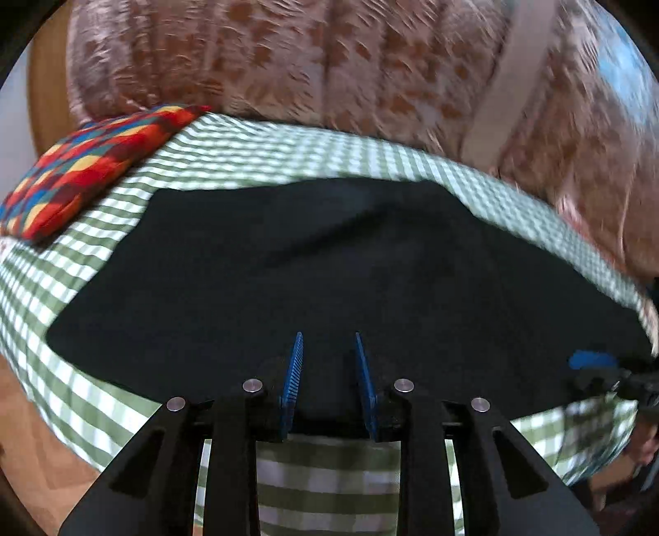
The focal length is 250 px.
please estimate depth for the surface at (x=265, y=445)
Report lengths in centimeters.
10.7 cm
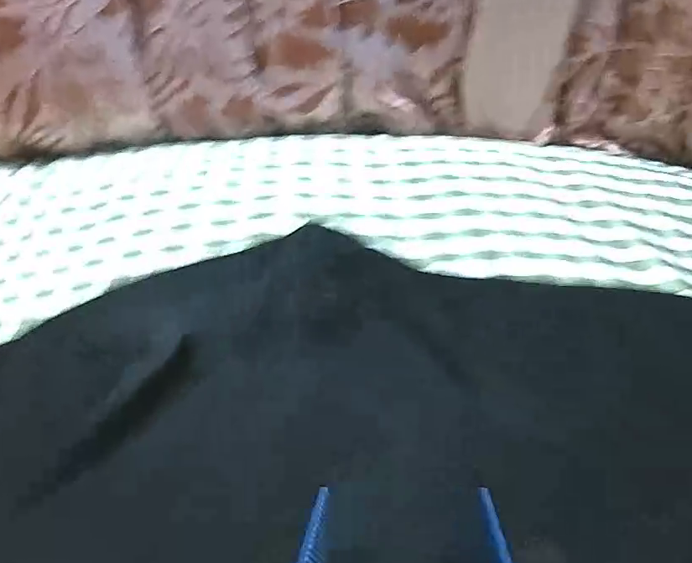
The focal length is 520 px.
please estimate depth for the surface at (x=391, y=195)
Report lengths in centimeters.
38.4 cm
